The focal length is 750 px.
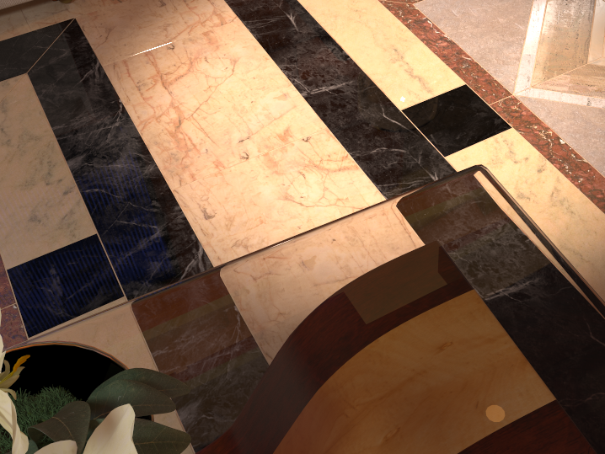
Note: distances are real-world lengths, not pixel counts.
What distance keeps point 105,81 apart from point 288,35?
2.06 feet

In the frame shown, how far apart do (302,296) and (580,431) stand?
19.1 inches

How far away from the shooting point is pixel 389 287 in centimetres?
126

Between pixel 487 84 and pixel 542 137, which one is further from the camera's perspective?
pixel 487 84

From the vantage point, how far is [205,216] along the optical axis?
2.05 metres

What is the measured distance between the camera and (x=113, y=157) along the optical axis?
2.23 metres

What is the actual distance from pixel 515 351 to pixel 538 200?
94cm

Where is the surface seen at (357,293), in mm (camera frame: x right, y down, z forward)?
(93, 112, 1257)

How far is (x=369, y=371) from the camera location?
45.7 inches

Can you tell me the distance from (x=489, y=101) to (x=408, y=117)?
0.26 meters

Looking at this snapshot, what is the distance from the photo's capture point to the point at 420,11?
261 cm

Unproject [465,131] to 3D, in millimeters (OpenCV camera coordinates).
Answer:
(485, -283, 2195)

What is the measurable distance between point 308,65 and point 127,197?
75 cm

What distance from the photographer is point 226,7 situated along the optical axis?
8.85ft

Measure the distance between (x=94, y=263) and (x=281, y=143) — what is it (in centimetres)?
63

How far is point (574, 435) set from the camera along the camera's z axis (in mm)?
1067

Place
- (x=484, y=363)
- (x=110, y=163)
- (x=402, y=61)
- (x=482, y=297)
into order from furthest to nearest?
(x=402, y=61) > (x=110, y=163) > (x=482, y=297) > (x=484, y=363)

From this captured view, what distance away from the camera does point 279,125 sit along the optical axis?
7.45 ft

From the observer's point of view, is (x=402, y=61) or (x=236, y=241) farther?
(x=402, y=61)

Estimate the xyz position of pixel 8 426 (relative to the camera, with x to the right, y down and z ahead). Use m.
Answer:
(-0.24, 0.17, 0.64)

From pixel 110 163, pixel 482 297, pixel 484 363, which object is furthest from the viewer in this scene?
pixel 110 163

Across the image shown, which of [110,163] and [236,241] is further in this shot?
[110,163]

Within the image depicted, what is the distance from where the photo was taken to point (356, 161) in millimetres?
2150
